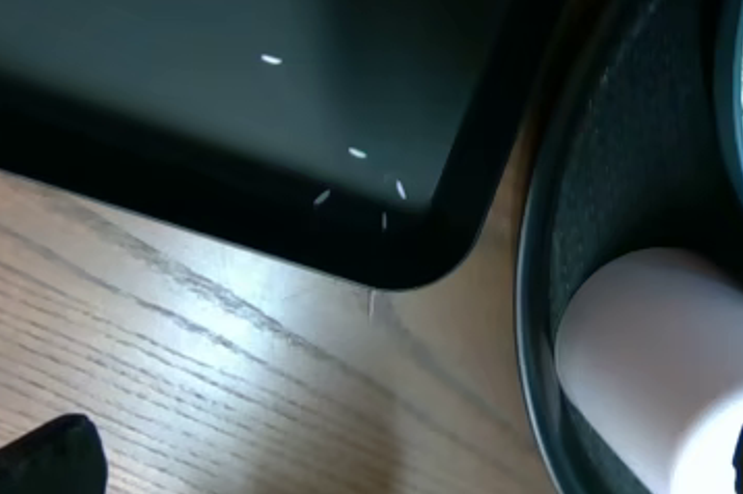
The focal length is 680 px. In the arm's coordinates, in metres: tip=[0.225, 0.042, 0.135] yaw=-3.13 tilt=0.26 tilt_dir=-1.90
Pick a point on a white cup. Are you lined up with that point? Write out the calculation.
White cup: pixel (677, 355)
Where the gripper would land: (383, 219)
Gap right in the image: about 0.081 m
Gap up in the image: about -0.027 m
Image right, in the arm's axes = (cos(yaw), sin(yaw)) = (cos(-3.13), sin(-3.13)) = (-1.000, -0.012)
Image up, in the arm's axes = (-sin(yaw), cos(yaw)) = (0.012, -1.000)
Move = gap right * image right + gap up * image up = 0.081 * (-1.000, -0.012) + (-0.027) * (0.012, -1.000) = (-0.081, 0.026) m
New position = tip + move = (0.225, 0.042) + (-0.081, 0.026) = (0.144, 0.068) m
Length of the move = sqrt((-0.081)^2 + 0.026^2) = 0.085 m
Lined up (within 0.02 m)? 0.085 >= 0.02, so no
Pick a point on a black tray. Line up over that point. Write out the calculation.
Black tray: pixel (631, 189)
Where the gripper would land: (383, 219)
Gap right in the image: about 0.089 m
Gap up in the image: about 0.010 m
Image right, in the arm's axes = (cos(yaw), sin(yaw)) = (cos(-3.13), sin(-3.13)) = (-1.000, -0.012)
Image up, in the arm's axes = (-sin(yaw), cos(yaw)) = (0.012, -1.000)
Move = gap right * image right + gap up * image up = 0.089 * (-1.000, -0.012) + 0.010 * (0.012, -1.000) = (-0.089, -0.011) m
New position = tip + move = (0.225, 0.042) + (-0.089, -0.011) = (0.136, 0.031) m
Length of the move = sqrt((-0.089)^2 + (-0.011)^2) = 0.090 m
Lined up to begin with (within 0.02 m)? 0.090 >= 0.02, so no
